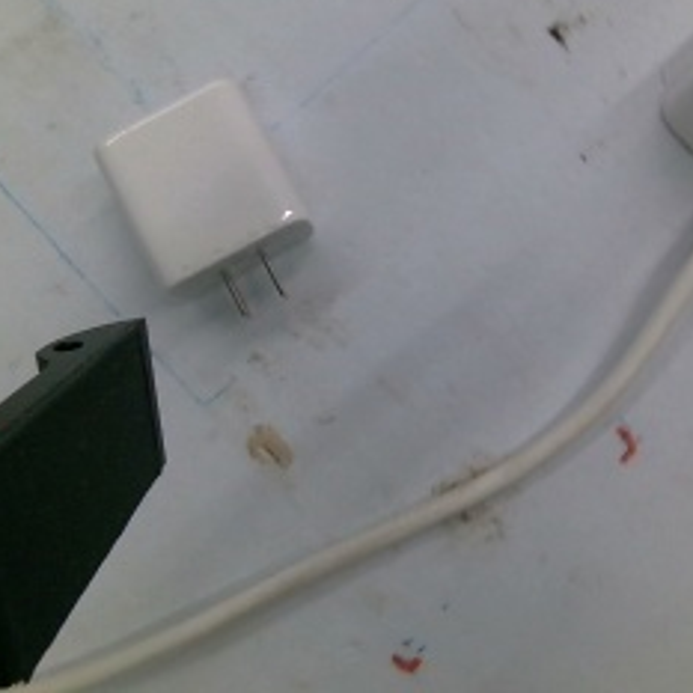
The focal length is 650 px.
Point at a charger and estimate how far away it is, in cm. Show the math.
Location: (203, 179)
Edge pixels: (163, 111), (245, 270)
Span in the image = sqrt((245 - 163)^2 + (270 - 111)^2) = 179 px
Real span ≈ 5.1 cm
Distance from the camera = focal length * real span / span in the image = 650 * 5.1 / 179 = 18.5 cm
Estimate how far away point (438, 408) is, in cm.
20.6
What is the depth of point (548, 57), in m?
0.214
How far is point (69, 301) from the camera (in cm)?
20.8
